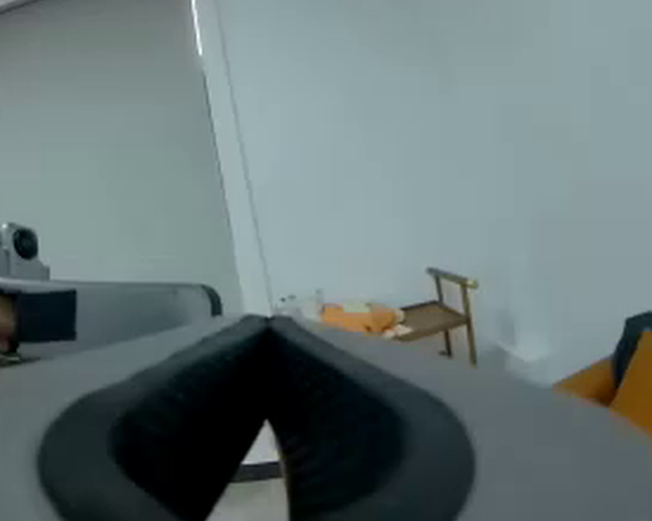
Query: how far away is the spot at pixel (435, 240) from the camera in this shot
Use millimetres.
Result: Approx. 1519 mm.
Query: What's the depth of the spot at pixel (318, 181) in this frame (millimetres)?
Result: Approx. 1423 mm.
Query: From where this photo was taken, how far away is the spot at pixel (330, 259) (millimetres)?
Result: Approx. 1474 mm.
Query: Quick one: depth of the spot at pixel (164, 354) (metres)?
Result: Approx. 0.089 m.
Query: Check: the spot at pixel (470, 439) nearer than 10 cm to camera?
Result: Yes.
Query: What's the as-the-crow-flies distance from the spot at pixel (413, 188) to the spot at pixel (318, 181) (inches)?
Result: Approx. 15.7 in.
